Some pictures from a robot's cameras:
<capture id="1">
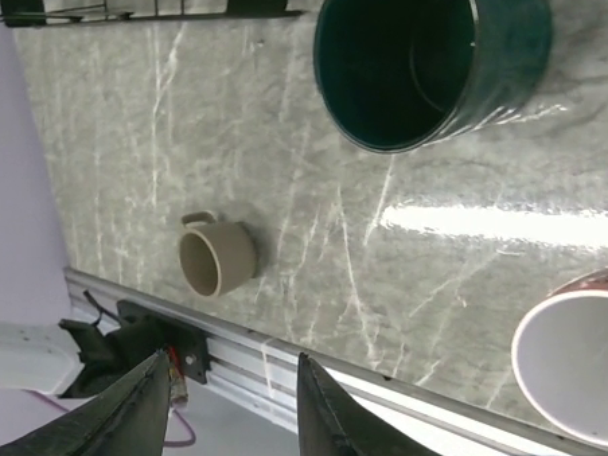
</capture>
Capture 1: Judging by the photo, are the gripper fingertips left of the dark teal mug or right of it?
left
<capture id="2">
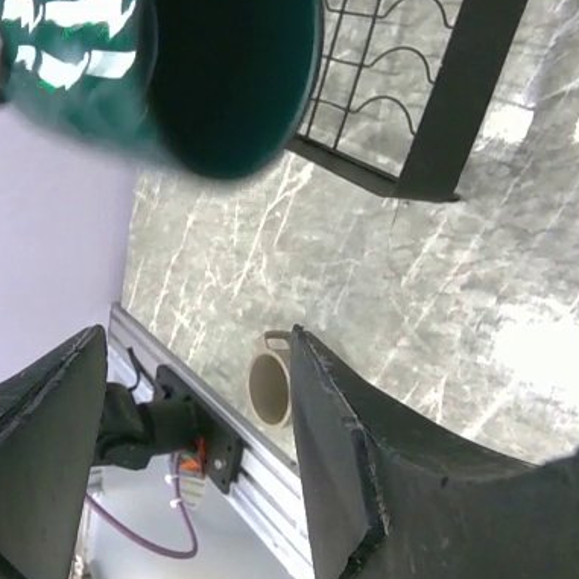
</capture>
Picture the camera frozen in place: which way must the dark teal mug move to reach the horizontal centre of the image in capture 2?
right
